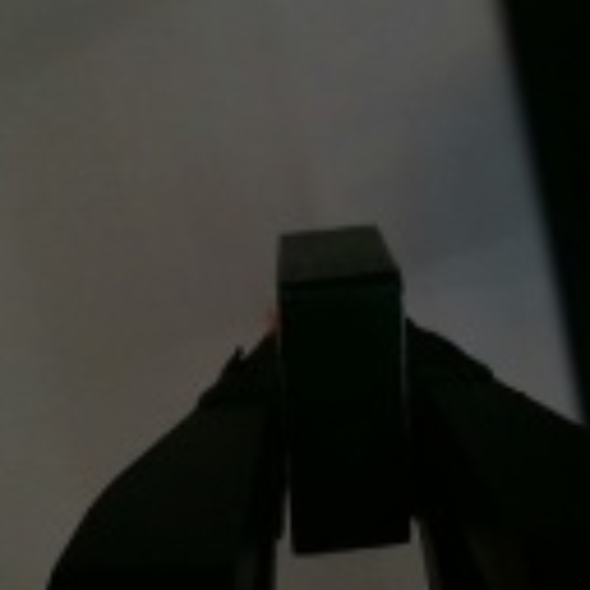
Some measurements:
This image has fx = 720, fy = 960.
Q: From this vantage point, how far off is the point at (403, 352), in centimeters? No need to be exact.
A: ~12 centimeters.
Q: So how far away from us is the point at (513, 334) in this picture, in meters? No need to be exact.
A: ~0.20 meters.
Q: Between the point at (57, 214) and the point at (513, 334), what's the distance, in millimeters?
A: ~128 millimeters.
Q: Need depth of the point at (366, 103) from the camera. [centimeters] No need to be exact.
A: ~19 centimeters.
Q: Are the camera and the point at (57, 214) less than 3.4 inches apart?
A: No.
